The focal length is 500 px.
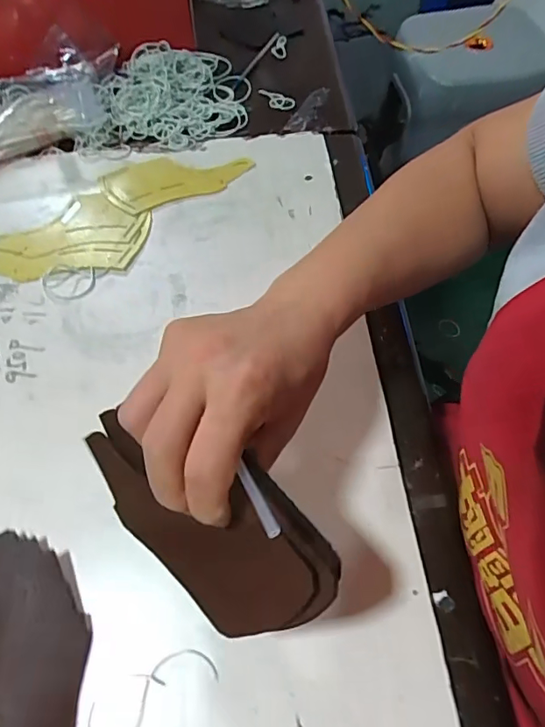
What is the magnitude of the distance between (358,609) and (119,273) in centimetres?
32.4

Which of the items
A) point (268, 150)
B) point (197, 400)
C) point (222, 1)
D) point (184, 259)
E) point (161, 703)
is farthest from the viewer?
point (222, 1)

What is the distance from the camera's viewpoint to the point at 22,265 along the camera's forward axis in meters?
0.448

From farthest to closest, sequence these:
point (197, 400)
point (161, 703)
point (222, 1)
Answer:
point (222, 1) → point (161, 703) → point (197, 400)

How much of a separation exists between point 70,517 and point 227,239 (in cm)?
26.5

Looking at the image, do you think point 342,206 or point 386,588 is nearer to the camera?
point 386,588

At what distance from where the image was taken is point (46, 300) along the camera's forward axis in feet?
1.398

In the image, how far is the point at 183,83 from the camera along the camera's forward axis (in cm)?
56.7

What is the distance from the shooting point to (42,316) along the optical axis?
1.377 feet

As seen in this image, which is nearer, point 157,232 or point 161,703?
point 161,703

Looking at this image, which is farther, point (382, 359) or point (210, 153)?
point (210, 153)

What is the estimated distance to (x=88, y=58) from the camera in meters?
0.591

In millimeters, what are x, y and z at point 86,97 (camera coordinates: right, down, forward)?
(-192, -274, 513)

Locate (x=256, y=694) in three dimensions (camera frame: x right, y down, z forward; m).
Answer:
(-0.009, 0.186, 0.280)

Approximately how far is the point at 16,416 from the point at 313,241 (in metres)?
0.285

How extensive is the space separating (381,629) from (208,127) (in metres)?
0.496

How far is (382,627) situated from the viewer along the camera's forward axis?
0.294 meters

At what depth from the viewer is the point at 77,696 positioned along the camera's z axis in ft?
0.923

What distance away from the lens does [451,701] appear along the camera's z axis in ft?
0.914

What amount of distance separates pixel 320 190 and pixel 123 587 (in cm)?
37.6

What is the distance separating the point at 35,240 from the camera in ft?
1.514

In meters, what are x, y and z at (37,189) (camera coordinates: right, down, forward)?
(-0.233, -0.172, 0.494)

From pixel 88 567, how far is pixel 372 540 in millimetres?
181
